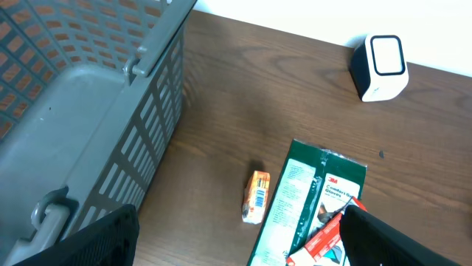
**Question:** real length of the orange box located at [256, 192] (inches)? Use a full sentence.
**Answer:** End to end, the orange box located at [256, 192] spans about 3.0 inches.

**Question:** How wide must the gripper open to fit around the orange box located at [256, 192] (inches)? Use a full sentence.
**Answer:** The width across the orange box located at [256, 192] works out to 1.4 inches.

**Question:** Distance of the orange box located at [256, 192] from the lens (inches)? Use a full sentence.
**Answer:** The estimated depth of the orange box located at [256, 192] from the camera is 14.3 inches.

